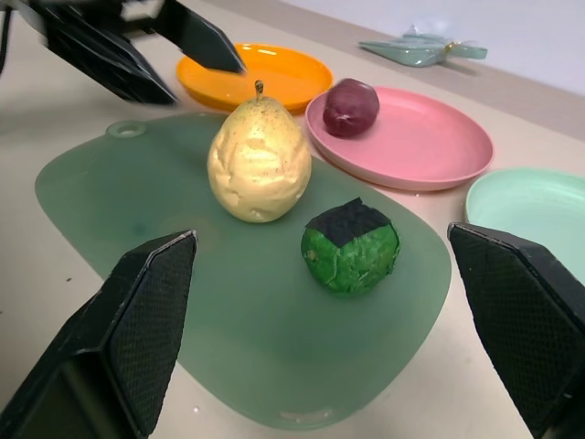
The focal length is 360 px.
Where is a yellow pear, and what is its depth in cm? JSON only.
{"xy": [259, 160], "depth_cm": 22.1}
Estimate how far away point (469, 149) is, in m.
0.367
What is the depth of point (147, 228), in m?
0.253
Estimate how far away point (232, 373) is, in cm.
18.3
